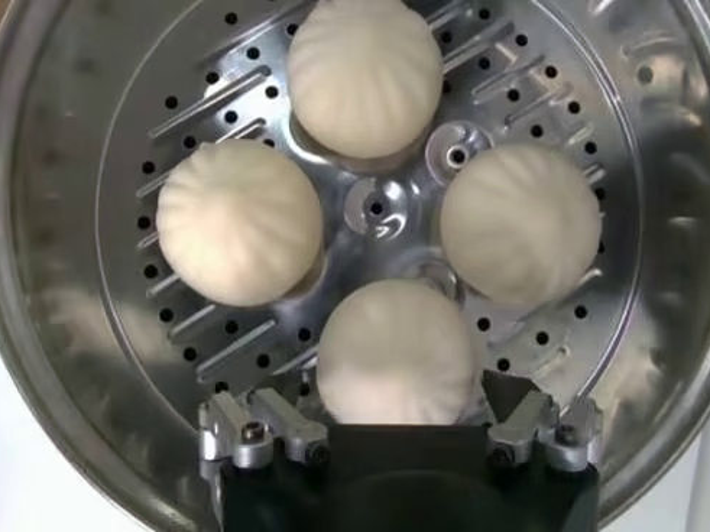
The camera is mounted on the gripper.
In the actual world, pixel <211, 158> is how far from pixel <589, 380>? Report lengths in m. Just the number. 0.213
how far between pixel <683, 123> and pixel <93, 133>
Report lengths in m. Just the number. 0.274
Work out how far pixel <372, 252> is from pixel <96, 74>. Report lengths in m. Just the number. 0.155
